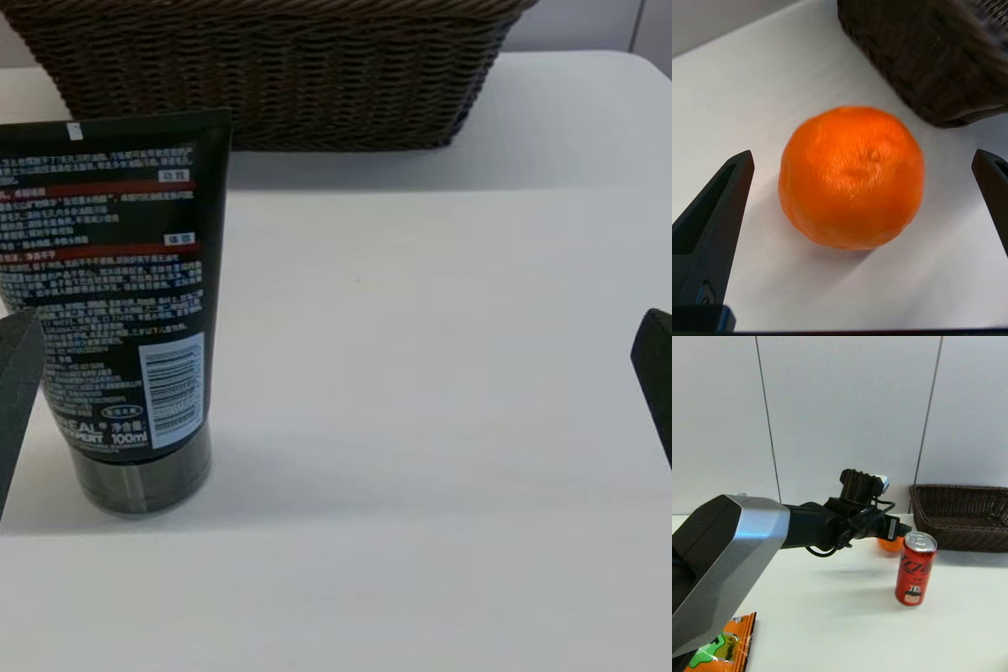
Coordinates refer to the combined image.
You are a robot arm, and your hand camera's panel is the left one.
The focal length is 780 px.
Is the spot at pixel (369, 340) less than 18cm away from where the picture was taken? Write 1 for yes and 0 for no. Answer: 0
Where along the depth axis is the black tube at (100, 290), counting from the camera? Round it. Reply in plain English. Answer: Looking through the camera, the black tube at (100, 290) is about 20cm away.
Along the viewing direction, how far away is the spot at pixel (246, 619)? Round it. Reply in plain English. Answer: The spot at pixel (246, 619) sits 25cm from the camera.
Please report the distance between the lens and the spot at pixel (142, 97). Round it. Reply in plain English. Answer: The z-distance from the camera to the spot at pixel (142, 97) is 45cm.
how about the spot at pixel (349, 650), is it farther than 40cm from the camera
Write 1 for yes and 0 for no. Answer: 0
